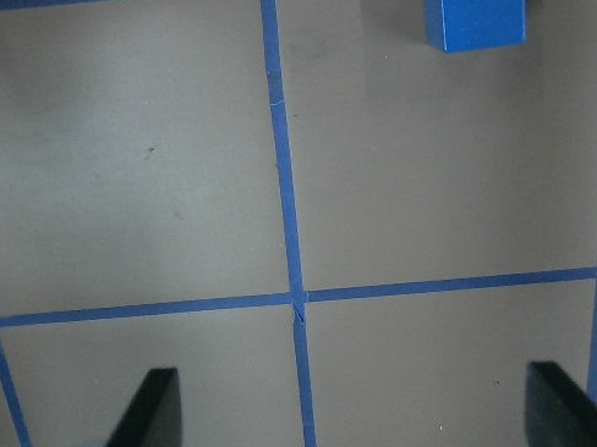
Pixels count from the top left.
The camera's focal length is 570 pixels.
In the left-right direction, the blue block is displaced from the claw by 3.3 in right.
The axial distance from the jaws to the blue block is 7.4 in.
